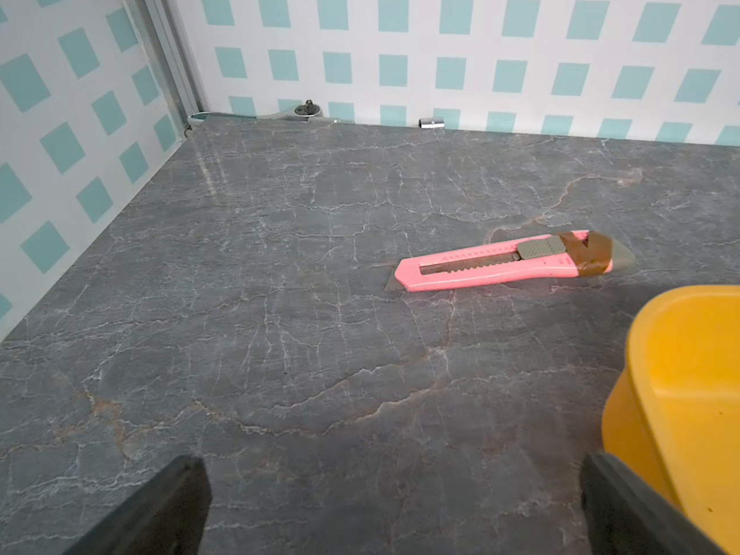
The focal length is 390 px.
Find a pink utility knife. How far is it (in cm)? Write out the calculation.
Position in the image: (576, 252)
Edge pixels: (396, 270), (626, 249)
Apparent size = sqrt((626 - 396)^2 + (270 - 249)^2) = 231 px
Physical size ≈ 15.6 cm
Distance from the camera = focal length * physical size / apparent size = 390 * 15.6 / 231 = 26.3 cm
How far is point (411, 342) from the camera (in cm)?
22.9
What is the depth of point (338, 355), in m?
0.224
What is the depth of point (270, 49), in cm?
41.2
